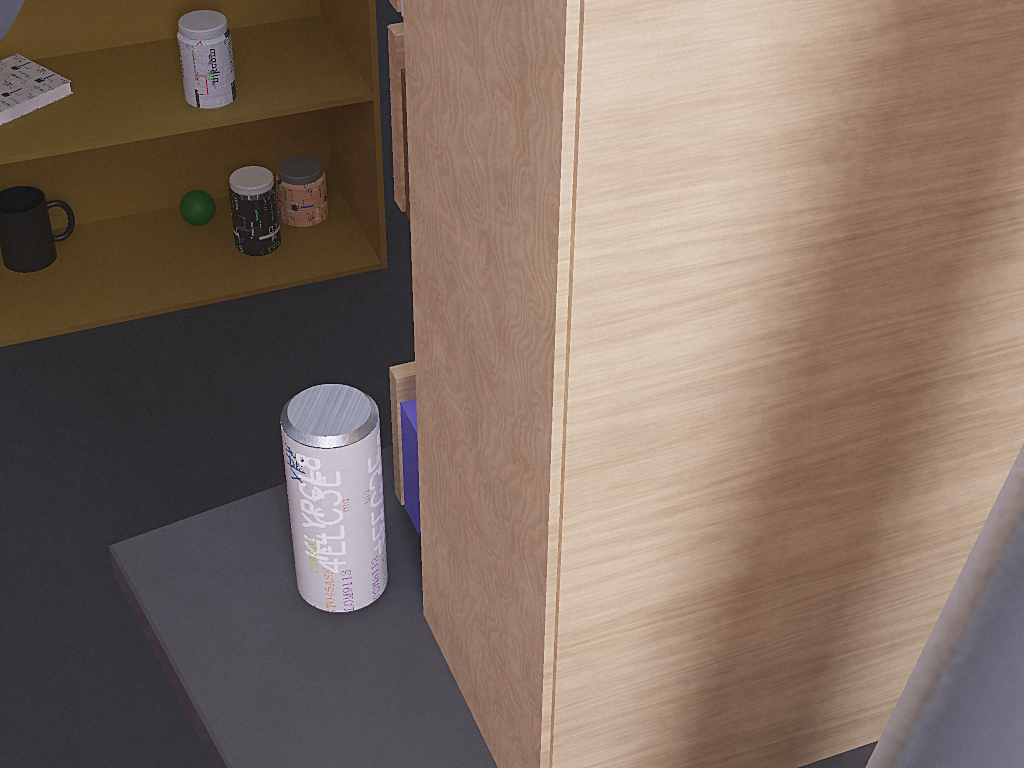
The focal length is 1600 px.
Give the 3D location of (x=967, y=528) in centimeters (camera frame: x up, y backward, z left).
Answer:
(-7.0, -77.6, -22.0)

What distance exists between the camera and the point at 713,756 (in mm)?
810

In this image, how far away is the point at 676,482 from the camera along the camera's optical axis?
67.6 centimetres

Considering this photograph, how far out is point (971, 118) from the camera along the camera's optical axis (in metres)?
0.615

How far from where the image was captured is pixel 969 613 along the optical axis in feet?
1.303

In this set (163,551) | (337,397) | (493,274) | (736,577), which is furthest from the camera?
(163,551)

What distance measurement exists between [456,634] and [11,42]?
5.759 feet

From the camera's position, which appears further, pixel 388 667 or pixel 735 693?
pixel 388 667

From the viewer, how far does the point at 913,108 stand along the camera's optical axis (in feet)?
1.972

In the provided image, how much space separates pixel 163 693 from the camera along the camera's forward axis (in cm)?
182.0

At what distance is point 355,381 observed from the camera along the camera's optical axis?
7.444ft

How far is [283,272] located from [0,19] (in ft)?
5.715

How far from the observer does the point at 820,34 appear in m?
0.564

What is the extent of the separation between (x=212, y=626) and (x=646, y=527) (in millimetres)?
338

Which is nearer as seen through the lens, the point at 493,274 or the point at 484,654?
the point at 493,274

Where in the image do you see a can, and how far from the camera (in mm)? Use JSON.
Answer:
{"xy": [335, 496], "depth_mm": 868}

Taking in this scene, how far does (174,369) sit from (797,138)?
1797 millimetres

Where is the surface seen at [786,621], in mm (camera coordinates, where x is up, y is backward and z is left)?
(-113, -765, -131)
